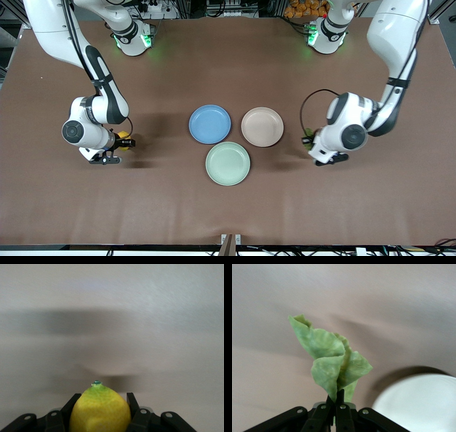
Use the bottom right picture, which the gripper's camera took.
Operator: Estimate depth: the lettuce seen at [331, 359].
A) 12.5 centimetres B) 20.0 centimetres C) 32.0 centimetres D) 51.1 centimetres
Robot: A) 12.5 centimetres
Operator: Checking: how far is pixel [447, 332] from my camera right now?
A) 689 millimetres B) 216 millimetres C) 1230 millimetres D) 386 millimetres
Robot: B) 216 millimetres
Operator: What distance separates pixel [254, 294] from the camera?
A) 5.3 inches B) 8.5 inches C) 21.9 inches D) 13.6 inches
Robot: B) 8.5 inches
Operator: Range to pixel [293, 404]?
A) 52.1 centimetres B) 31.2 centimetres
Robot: B) 31.2 centimetres
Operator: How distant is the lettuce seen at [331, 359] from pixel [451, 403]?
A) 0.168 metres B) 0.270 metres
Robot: B) 0.270 metres
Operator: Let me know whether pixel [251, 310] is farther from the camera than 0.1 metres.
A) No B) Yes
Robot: B) Yes
